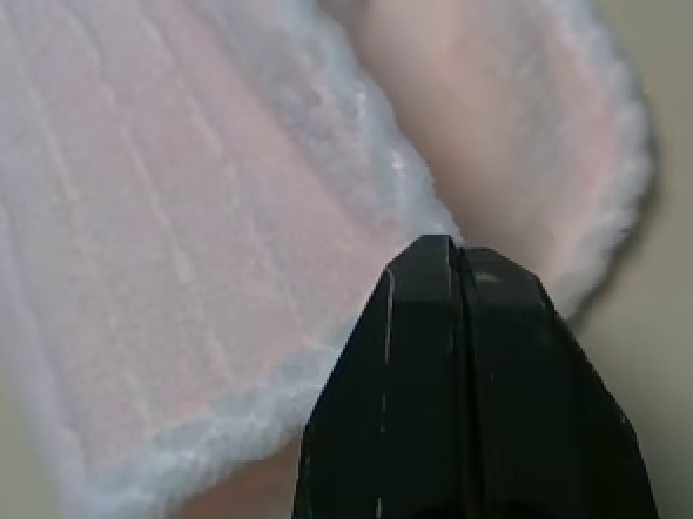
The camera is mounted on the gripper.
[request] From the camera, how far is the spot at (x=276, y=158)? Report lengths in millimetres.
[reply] About 162 millimetres from the camera.
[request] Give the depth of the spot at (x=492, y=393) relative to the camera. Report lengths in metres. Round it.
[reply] 0.09 metres or so.
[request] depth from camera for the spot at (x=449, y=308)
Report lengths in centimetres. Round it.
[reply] 10 centimetres from the camera.
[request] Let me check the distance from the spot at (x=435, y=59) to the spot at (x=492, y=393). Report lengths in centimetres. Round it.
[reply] 10 centimetres
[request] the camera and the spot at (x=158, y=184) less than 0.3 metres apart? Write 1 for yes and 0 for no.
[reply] 1
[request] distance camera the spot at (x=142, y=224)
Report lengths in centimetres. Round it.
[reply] 16 centimetres.
